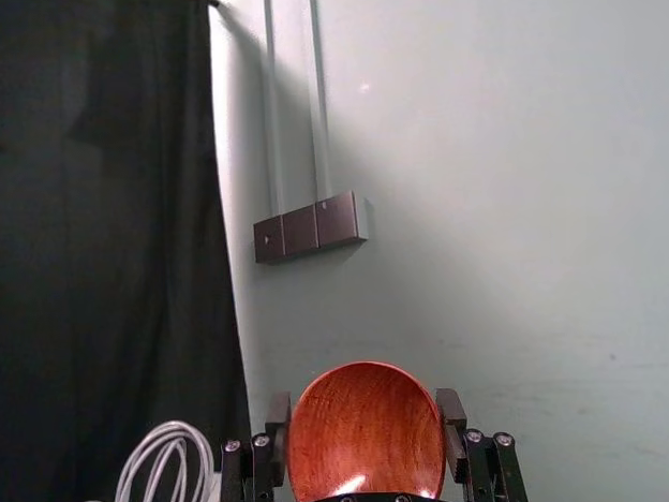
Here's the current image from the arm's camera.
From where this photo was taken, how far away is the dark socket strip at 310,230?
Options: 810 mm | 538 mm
810 mm
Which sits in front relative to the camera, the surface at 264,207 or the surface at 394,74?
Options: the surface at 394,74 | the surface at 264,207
the surface at 394,74
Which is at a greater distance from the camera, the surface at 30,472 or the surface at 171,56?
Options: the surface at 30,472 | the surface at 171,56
the surface at 171,56
